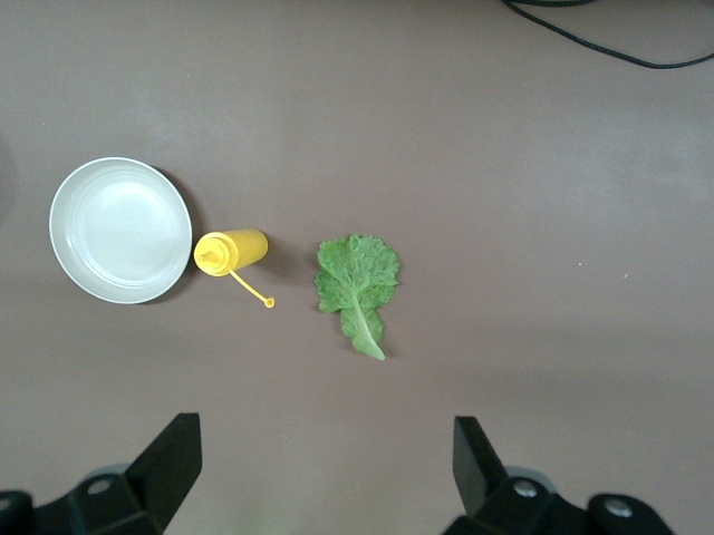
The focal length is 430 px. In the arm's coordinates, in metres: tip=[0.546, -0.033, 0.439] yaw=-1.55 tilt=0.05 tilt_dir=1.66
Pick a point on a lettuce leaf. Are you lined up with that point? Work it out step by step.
Lettuce leaf: pixel (355, 281)
Going straight down, the gripper lands at: (364, 276)
Gap right in the image ≈ -0.012 m
Gap up in the image ≈ -0.007 m
Image right, in the arm's axes = (cos(yaw), sin(yaw)) = (cos(-1.55), sin(-1.55)) = (0.021, -1.000)
Image up, in the arm's axes = (-sin(yaw), cos(yaw)) = (1.000, 0.021)
Move = gap right × image right + gap up × image up = -0.012 × (0.021, -1.000) + (-0.007) × (1.000, 0.021) = (-0.007, 0.012) m
New position = tip + move = (0.546, -0.033) + (-0.007, 0.012) = (0.539, -0.021) m
Distance to move = √((-0.007)² + 0.012²) = 0.014 m
Lined up (within 0.02 m)? 0.014 < 0.02, so yes
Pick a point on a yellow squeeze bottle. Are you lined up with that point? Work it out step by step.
Yellow squeeze bottle: pixel (221, 253)
Going straight down, the gripper lands at: (364, 276)
Gap right in the image ≈ -0.149 m
Gap up in the image ≈ 0.042 m
Image right, in the arm's axes = (cos(yaw), sin(yaw)) = (cos(-1.55), sin(-1.55)) = (0.021, -1.000)
Image up, in the arm's axes = (-sin(yaw), cos(yaw)) = (1.000, 0.021)
Move = gap right × image right + gap up × image up = -0.149 × (0.021, -1.000) + 0.042 × (1.000, 0.021) = (0.039, 0.150) m
New position = tip + move = (0.546, -0.033) + (0.039, 0.150) = (0.585, 0.117) m
Distance to move = √(0.039² + 0.150²) = 0.155 m
Lined up (within 0.02 m)? 0.155 ≥ 0.02, so no
